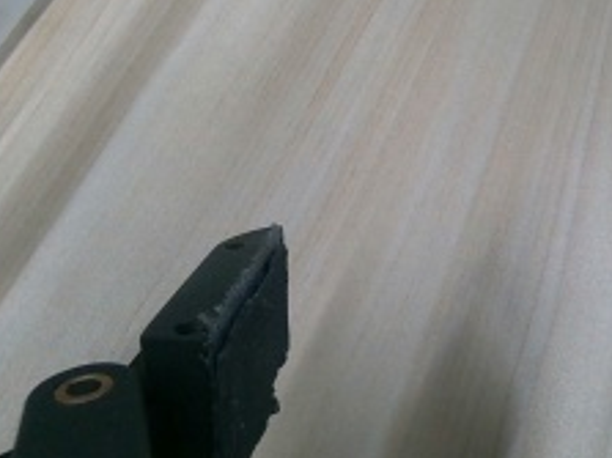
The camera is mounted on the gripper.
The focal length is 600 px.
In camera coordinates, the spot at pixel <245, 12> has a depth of 159 millimetres.
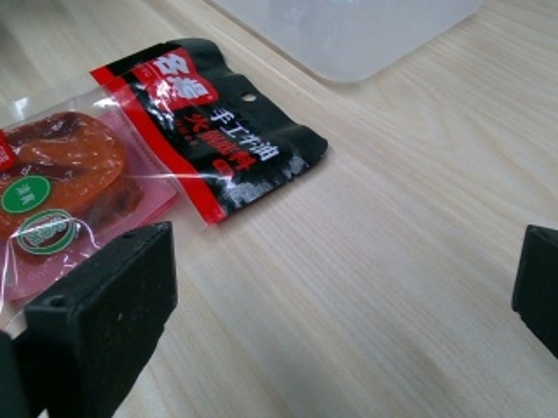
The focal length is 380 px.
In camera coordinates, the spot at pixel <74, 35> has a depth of 249 millimetres.
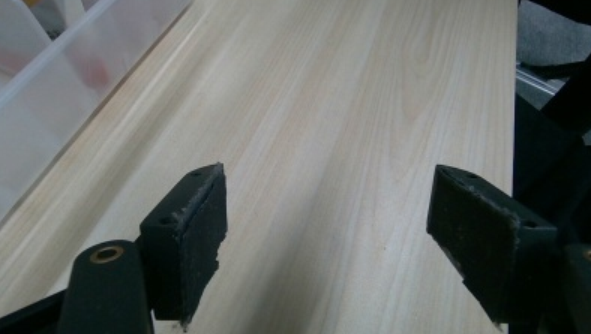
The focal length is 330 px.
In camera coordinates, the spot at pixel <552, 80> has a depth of 1222 millimetres.
